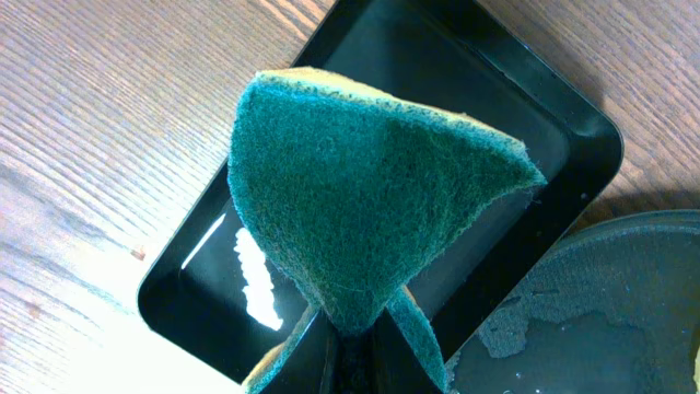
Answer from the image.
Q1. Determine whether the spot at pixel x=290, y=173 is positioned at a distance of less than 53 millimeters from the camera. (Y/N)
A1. N.

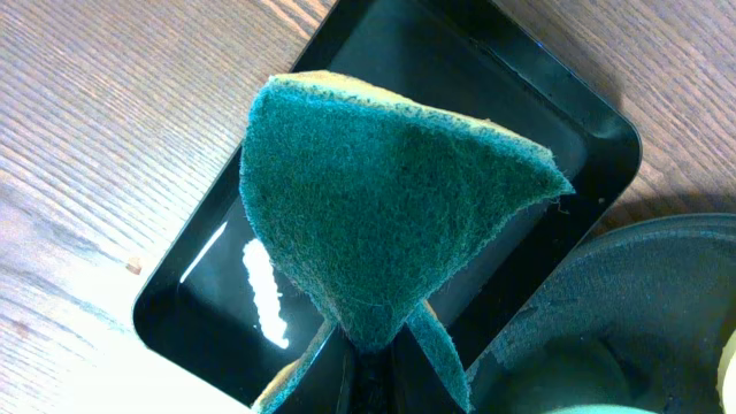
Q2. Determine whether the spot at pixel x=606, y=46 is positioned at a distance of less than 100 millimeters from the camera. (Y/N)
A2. N.

